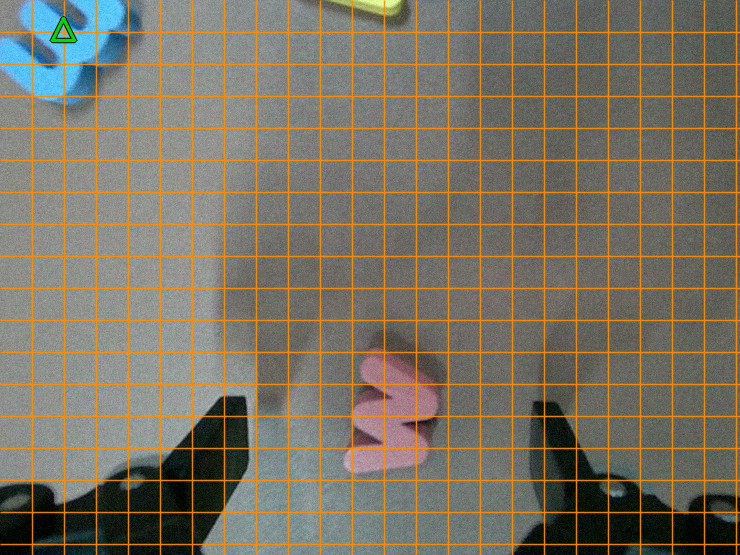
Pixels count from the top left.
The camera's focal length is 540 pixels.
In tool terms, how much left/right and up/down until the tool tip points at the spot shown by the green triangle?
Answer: left by 9.0 centimeters, up by 11.9 centimeters
